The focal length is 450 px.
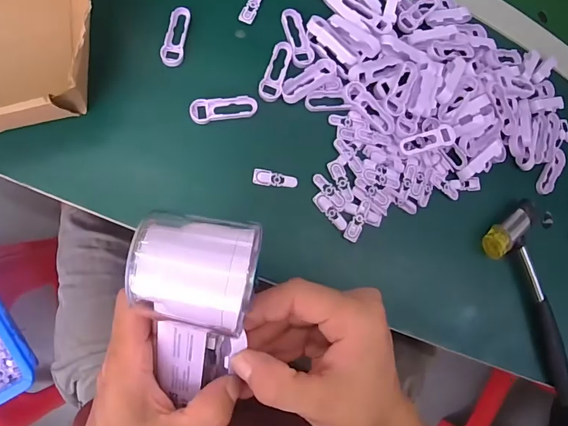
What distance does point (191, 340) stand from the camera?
23.3 cm

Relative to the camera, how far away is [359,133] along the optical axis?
1.172 ft

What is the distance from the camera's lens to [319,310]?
242 millimetres

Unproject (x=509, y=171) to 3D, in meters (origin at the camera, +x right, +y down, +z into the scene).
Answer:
(0.214, -0.038, 0.383)

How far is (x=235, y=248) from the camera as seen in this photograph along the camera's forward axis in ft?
0.687

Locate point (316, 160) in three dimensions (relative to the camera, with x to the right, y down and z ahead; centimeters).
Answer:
(2.6, -4.1, 35.4)

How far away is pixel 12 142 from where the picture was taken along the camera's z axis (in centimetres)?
32.6

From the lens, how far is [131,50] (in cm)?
34.1

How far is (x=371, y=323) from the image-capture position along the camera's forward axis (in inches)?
9.30

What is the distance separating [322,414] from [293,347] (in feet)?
0.189

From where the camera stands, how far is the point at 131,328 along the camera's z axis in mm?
235

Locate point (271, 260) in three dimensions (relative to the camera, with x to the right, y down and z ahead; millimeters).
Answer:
(-10, 37, 354)

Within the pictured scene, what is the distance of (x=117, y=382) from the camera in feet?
0.725
